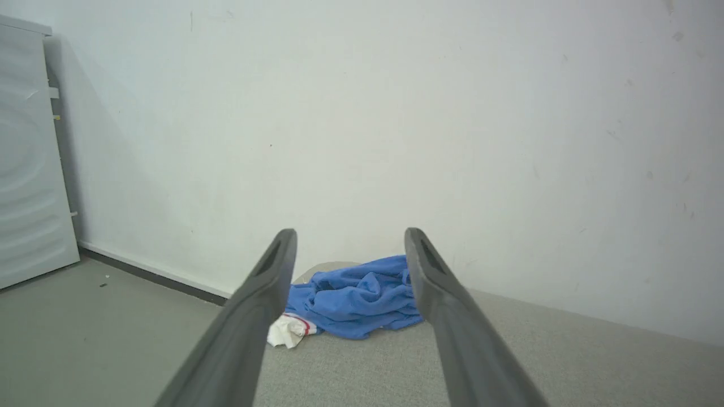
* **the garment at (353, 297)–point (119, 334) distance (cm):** 93.8
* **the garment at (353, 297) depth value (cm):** 35.1
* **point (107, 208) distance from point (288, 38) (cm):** 103.2
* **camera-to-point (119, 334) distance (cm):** 83.6
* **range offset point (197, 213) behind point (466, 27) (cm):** 36.2
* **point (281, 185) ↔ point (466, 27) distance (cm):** 58.1
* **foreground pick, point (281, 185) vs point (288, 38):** point (288, 38)
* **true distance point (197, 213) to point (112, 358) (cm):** 46.4
